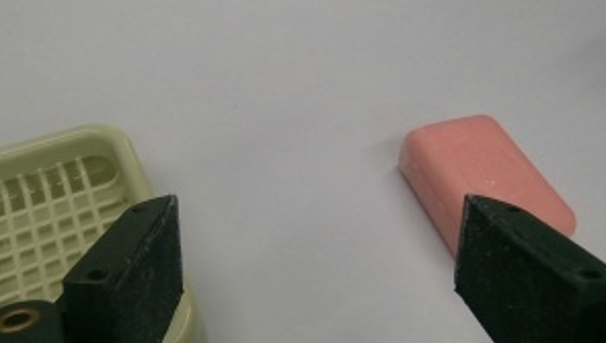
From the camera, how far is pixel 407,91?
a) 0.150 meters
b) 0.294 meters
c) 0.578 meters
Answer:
b)
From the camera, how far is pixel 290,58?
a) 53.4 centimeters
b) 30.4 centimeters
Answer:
b)
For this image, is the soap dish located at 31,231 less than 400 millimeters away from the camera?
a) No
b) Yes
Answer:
b)
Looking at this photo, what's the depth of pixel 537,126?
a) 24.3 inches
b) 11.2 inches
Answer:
b)
